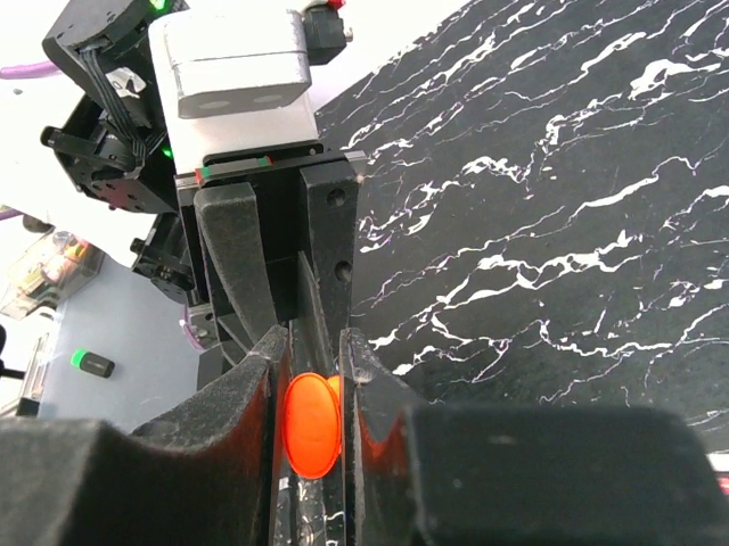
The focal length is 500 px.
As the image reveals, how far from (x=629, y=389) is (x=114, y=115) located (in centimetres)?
32.6

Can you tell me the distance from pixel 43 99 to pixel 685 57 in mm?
460

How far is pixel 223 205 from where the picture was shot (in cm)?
17.7

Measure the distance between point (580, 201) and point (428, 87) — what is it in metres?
0.25

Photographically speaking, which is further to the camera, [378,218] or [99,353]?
[99,353]

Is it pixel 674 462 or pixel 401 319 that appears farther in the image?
pixel 401 319

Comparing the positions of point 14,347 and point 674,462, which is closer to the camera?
point 674,462

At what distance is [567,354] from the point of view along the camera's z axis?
33.5 cm

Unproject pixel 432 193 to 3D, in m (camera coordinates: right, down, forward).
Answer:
(0.064, -0.075, 0.475)

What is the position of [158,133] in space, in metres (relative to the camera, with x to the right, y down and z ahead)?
(-0.110, -0.074, 0.257)

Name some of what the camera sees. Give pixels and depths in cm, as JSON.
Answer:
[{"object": "cap", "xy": [310, 424], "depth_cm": 12.2}]

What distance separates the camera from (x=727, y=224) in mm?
318

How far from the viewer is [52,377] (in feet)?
2.48

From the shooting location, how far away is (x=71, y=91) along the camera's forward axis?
296 mm

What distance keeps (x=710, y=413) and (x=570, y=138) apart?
0.23 meters

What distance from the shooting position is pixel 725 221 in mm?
319

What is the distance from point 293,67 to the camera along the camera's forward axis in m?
0.15

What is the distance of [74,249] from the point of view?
861 mm
